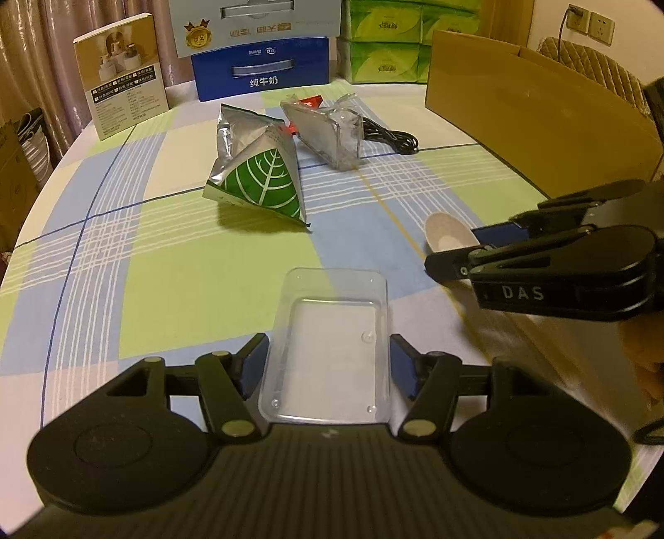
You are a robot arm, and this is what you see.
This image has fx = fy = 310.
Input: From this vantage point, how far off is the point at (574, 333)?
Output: approximately 0.167 m
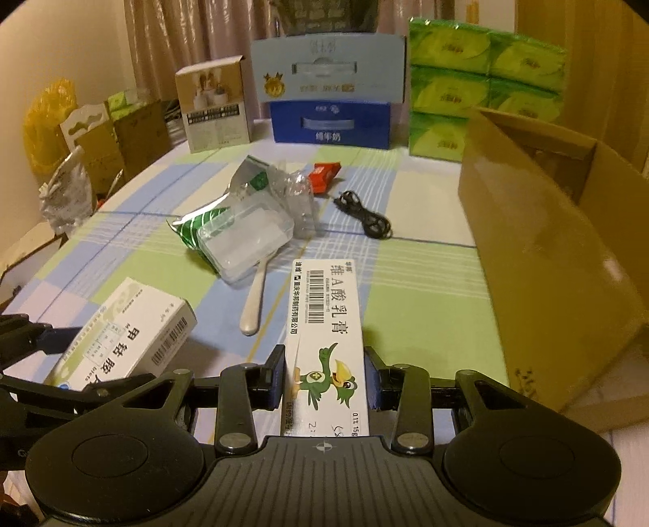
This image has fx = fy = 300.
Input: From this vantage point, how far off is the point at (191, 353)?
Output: approximately 0.224 m
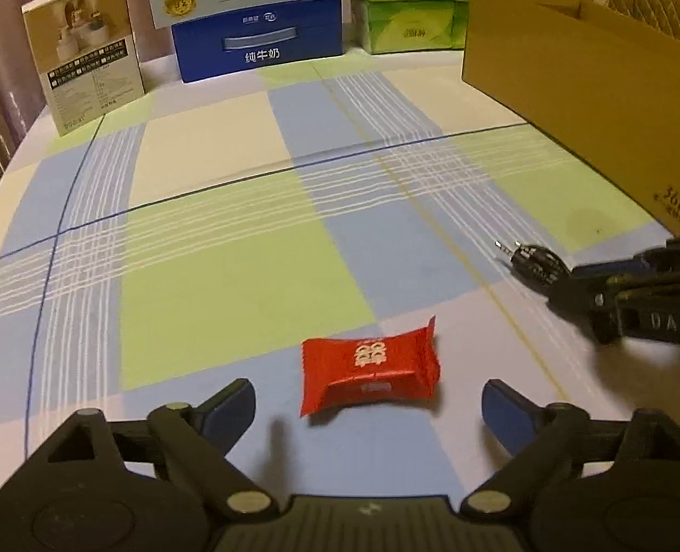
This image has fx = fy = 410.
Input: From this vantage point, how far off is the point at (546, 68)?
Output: approximately 0.327 m
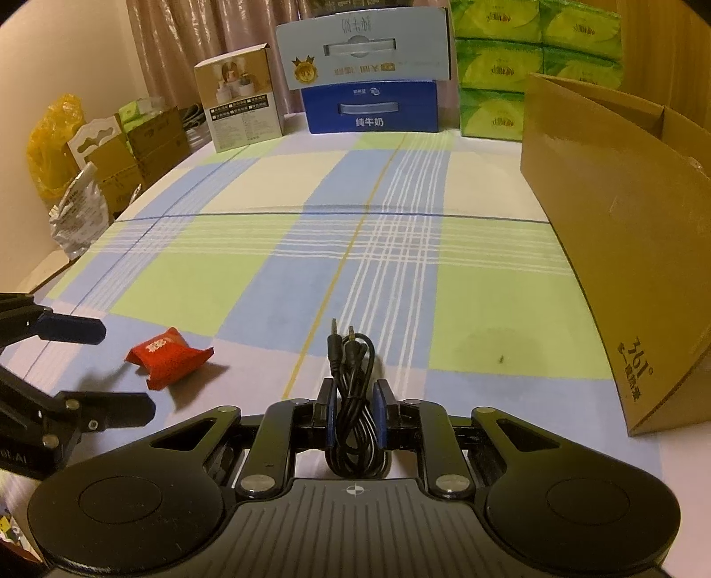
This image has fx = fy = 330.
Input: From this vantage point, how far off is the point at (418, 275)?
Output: approximately 0.245 m
